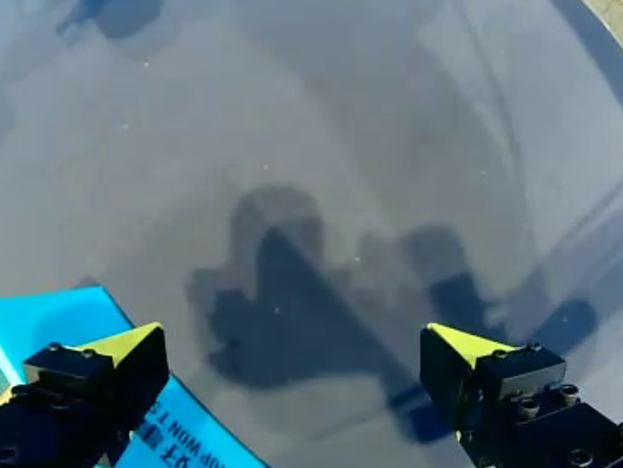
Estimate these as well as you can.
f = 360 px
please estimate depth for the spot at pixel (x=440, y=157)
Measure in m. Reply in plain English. Estimated at 0.281 m.
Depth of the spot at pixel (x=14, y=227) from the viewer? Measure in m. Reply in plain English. The spot at pixel (x=14, y=227) sits about 0.260 m away.
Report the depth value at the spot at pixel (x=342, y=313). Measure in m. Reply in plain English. Roughly 0.272 m.
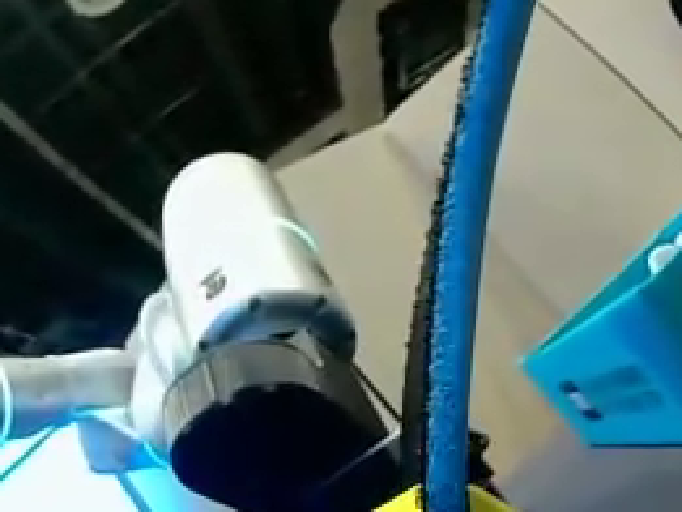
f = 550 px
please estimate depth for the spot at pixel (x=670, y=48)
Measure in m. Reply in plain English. Estimated at 1.682 m.
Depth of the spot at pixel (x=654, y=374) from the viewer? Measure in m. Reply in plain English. The spot at pixel (x=654, y=374) sits about 0.356 m away.
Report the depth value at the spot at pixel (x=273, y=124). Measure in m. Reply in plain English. Roughly 5.270 m.
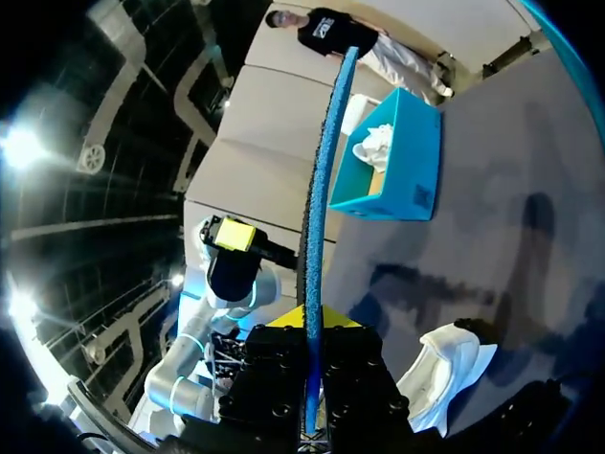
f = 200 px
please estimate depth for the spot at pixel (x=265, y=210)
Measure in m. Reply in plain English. Estimated at 1.667 m.
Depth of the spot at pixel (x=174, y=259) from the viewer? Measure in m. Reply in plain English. The spot at pixel (x=174, y=259) sits about 5.138 m away.
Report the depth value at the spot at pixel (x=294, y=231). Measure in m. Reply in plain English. Roughly 1.698 m.
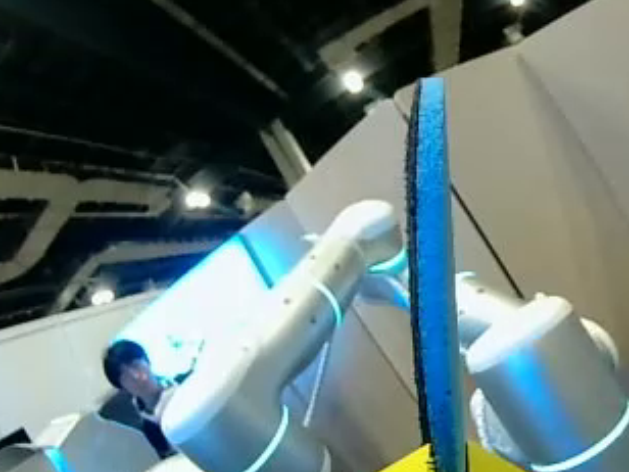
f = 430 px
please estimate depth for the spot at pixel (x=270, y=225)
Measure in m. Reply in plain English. Estimated at 2.239 m.
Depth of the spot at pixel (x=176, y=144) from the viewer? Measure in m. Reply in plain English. The spot at pixel (x=176, y=144) sits about 5.538 m away.
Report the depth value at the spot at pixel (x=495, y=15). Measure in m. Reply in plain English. Roughly 4.785 m.
